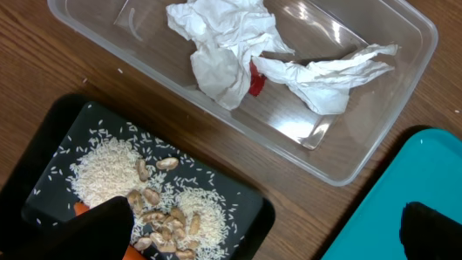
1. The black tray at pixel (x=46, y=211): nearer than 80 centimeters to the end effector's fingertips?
yes
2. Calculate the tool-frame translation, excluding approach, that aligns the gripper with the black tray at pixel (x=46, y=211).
left: 26.2 centimeters and down: 17.8 centimeters
